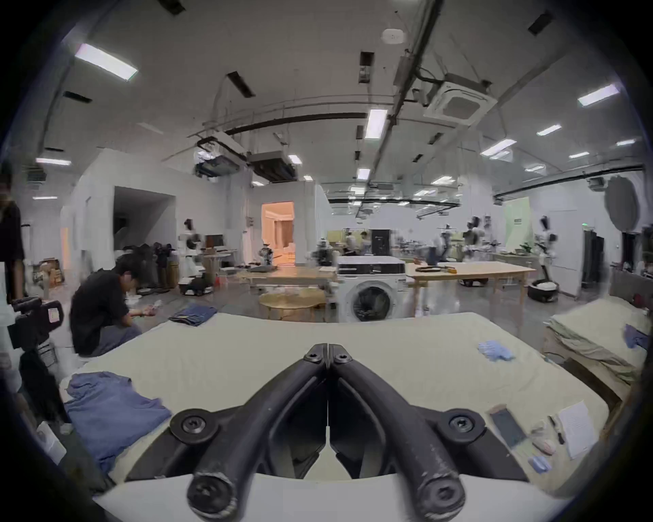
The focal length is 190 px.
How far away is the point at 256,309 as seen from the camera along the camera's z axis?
2834mm

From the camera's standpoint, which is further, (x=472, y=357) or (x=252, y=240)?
(x=252, y=240)

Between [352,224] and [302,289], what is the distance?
6.317m

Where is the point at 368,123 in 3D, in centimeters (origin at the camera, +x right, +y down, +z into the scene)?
(86.0, -284.9, 327.3)

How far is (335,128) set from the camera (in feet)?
20.245

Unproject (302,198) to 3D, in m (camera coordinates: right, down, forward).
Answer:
(-0.809, -2.165, 6.385)

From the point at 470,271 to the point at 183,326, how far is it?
2400 mm

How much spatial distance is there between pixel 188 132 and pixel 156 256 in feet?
14.839

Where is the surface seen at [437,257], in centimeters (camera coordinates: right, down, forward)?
(128.8, -4.5, 200.1)

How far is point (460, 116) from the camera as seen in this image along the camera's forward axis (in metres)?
2.253

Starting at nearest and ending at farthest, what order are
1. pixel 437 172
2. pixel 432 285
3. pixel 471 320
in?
pixel 471 320
pixel 432 285
pixel 437 172

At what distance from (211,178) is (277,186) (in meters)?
2.396

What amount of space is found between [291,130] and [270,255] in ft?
17.557

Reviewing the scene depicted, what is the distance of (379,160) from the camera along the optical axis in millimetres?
5828

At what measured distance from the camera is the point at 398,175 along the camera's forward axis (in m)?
8.278

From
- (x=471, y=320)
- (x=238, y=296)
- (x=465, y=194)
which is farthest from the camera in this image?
(x=465, y=194)

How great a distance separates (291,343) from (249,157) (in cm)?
575.8

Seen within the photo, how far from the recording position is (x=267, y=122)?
3.461 metres

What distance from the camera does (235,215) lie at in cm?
591.8

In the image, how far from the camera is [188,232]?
10.664 ft

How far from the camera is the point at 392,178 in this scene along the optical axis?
835.0cm

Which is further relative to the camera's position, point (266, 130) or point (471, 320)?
point (266, 130)

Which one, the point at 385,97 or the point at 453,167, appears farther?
the point at 453,167
